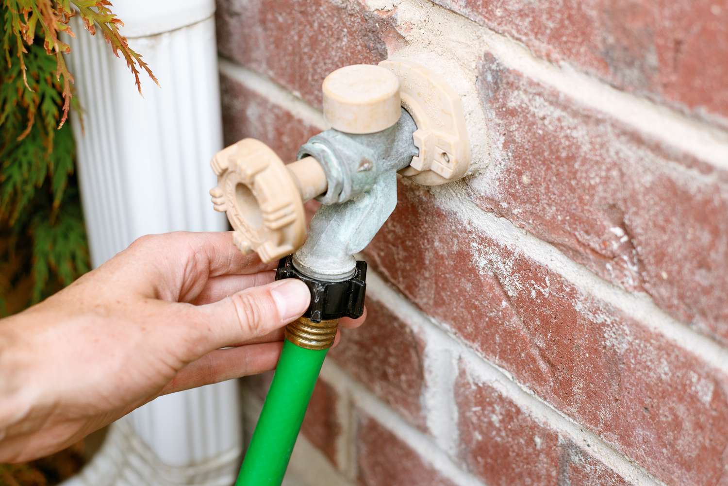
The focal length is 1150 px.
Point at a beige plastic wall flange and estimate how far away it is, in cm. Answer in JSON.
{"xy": [432, 125], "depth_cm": 59.6}
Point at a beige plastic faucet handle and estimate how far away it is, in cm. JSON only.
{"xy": [265, 196], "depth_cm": 53.3}
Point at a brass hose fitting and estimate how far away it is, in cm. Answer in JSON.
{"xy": [311, 333], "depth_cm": 62.4}
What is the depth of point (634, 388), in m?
0.580
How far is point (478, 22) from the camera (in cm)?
58.1
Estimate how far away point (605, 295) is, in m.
0.576
